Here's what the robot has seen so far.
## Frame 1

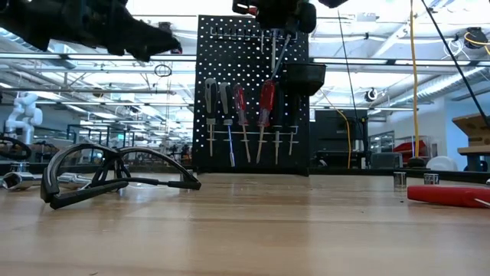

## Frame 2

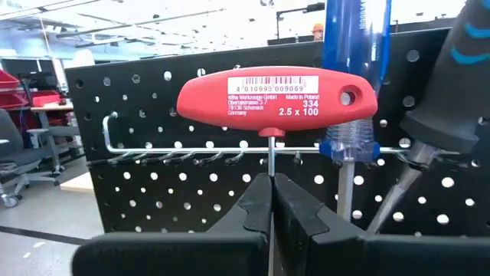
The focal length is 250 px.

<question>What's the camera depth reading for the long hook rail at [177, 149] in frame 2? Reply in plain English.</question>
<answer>That's 18 cm.</answer>
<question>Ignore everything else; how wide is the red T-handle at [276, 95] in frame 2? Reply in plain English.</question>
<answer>My estimate is 3 cm.</answer>
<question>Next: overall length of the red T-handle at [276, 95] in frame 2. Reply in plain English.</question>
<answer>8 cm.</answer>
